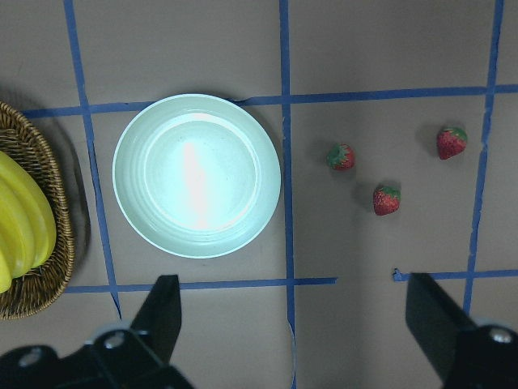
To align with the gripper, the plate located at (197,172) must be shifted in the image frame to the right.
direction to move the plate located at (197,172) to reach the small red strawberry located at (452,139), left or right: right
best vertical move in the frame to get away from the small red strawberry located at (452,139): down
